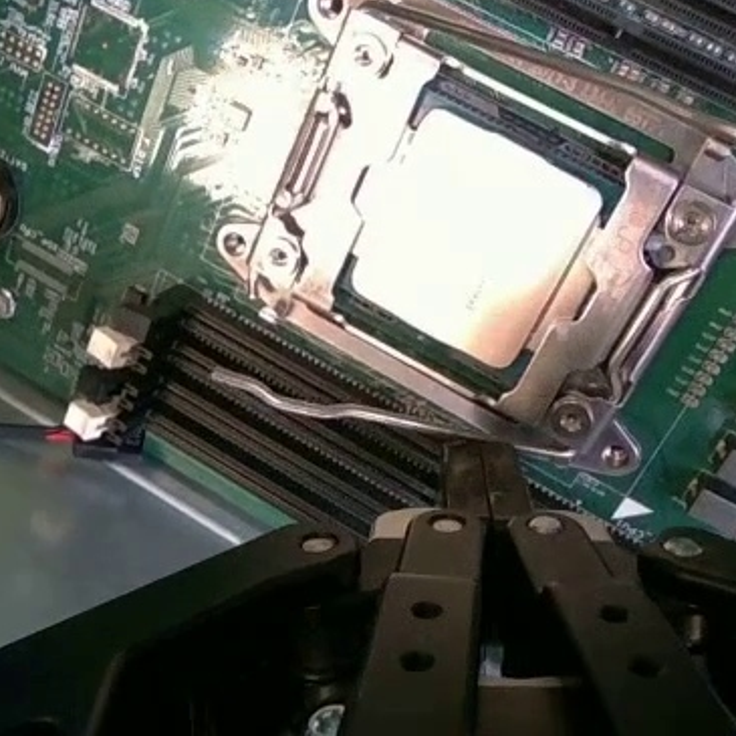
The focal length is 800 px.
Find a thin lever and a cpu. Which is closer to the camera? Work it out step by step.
Thin lever: at (335, 412), depth ≈ 17.8 cm
Cpu: at (470, 234), depth ≈ 15.5 cm
Depths: 15.5 < 17.8
Closer to the camera: cpu
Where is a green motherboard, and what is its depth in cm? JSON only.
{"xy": [55, 281], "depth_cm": 19.5}
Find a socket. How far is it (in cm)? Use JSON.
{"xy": [668, 222], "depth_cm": 14.7}
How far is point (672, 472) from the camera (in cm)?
16.4
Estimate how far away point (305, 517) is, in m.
0.188
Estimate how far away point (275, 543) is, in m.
0.104
